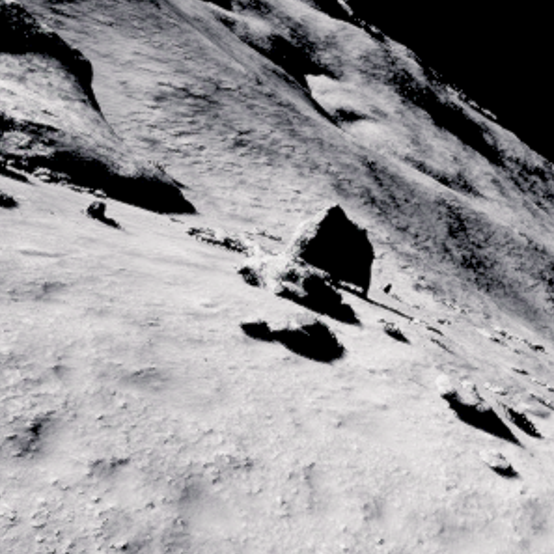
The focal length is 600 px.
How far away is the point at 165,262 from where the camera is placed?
49.6 feet

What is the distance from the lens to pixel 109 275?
12.6 m

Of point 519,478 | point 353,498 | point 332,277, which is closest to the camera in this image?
point 353,498

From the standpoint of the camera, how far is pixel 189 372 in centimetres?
1034

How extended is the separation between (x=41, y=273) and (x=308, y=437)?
236 inches

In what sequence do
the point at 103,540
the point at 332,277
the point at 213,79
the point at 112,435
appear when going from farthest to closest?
the point at 213,79 > the point at 332,277 > the point at 112,435 > the point at 103,540

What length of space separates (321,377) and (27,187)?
11.3 meters

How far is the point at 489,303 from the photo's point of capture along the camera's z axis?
6337cm

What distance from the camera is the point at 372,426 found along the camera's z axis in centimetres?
1111

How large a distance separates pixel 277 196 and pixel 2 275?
1619 inches

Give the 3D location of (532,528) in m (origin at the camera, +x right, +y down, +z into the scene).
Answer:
(4.24, 4.25, 10.00)

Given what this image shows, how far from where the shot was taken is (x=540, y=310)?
84206 mm

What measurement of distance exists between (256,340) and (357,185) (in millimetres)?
63715

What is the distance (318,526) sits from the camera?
26.5 ft

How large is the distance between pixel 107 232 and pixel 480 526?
11.3m

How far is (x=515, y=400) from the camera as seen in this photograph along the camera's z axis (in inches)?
638

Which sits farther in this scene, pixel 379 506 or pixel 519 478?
pixel 519 478

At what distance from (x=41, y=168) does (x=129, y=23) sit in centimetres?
5838

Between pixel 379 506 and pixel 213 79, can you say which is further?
pixel 213 79

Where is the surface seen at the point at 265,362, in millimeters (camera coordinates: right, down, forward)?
(-251, 1756, 11882)

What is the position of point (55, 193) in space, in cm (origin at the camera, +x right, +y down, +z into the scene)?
(-724, -265, 1932)

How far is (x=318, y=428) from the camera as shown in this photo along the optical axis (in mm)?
10357

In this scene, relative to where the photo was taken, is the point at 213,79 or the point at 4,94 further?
the point at 213,79
